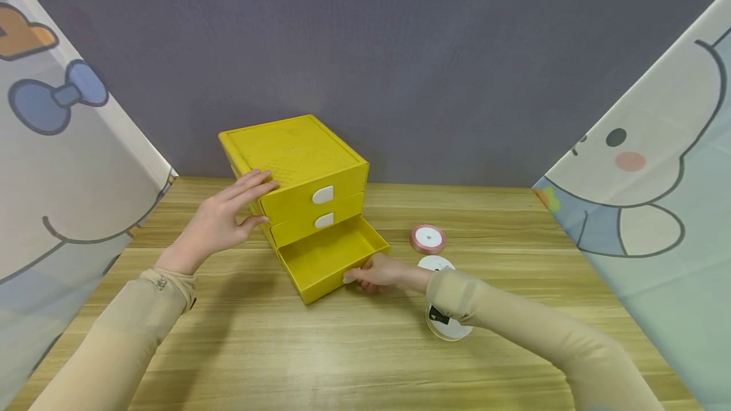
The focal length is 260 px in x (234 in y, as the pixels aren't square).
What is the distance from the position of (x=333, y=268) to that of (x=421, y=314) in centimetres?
19.2

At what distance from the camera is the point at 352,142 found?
584 mm

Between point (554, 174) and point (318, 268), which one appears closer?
point (318, 268)

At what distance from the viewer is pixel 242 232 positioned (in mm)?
346

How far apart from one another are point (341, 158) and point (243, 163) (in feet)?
0.51

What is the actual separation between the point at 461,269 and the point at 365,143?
1.221 feet

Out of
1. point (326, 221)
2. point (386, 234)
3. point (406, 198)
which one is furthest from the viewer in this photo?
point (406, 198)

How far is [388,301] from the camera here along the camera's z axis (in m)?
0.48

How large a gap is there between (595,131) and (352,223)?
0.60 m

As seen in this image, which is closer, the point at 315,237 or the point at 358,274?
the point at 358,274

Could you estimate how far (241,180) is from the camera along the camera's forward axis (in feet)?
1.18

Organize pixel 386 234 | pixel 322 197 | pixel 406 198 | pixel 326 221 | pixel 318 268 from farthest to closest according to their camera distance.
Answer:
pixel 406 198 → pixel 386 234 → pixel 318 268 → pixel 326 221 → pixel 322 197

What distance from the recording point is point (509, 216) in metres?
0.68

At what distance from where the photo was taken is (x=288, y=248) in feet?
1.80

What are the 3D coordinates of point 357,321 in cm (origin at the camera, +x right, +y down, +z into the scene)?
(-1.8, 22.5, 44.9)

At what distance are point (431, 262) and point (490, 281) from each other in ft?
0.43

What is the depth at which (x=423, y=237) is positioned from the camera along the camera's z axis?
22.80 inches

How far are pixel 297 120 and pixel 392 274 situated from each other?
369 mm

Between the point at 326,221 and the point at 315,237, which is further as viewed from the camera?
the point at 315,237

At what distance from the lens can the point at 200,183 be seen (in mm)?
666

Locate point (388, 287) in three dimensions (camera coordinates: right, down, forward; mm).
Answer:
(39, 171, 483)

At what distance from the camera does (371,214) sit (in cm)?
61.6

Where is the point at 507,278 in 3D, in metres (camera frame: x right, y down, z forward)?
(0.292, 0.171, 0.539)
